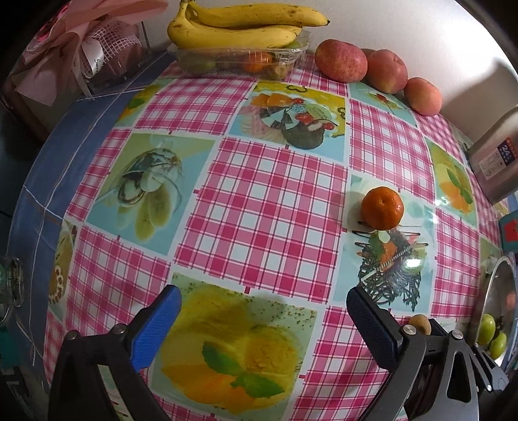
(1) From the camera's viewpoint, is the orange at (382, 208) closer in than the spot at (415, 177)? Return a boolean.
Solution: True
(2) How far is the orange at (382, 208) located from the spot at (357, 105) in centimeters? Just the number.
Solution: 16.3
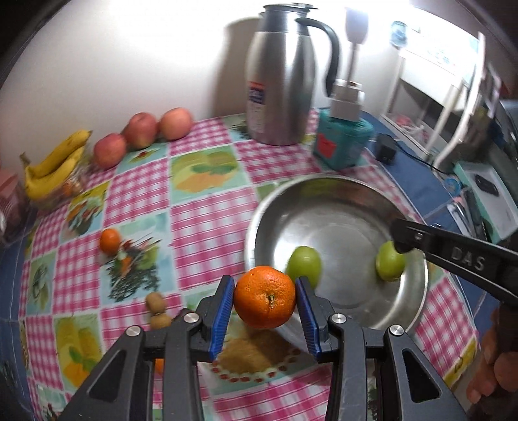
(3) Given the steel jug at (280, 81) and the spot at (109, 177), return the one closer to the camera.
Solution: steel jug at (280, 81)
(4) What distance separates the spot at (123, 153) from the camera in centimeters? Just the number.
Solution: 32.0
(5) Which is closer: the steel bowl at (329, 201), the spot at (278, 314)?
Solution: spot at (278, 314)
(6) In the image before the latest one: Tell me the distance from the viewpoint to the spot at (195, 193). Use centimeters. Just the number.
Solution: 16.2
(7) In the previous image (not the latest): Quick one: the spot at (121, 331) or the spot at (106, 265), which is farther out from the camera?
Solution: spot at (106, 265)
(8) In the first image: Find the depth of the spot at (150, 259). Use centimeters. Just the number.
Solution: 14.4
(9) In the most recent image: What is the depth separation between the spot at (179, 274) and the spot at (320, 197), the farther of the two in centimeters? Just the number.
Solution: 5.5
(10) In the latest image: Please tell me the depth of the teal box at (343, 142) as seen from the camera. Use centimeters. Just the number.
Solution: 26.8
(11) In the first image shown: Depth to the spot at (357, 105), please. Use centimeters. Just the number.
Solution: 20.2
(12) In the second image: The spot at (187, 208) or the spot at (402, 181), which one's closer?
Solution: spot at (187, 208)
